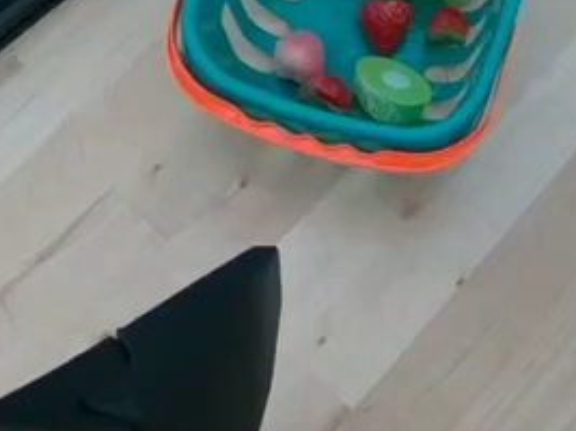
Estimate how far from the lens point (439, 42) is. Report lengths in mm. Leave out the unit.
422
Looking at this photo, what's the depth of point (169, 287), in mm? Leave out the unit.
407
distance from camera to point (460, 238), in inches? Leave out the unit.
15.8
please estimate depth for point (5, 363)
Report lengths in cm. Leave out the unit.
40.3
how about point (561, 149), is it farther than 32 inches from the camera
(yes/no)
no
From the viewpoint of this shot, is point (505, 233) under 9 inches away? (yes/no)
no
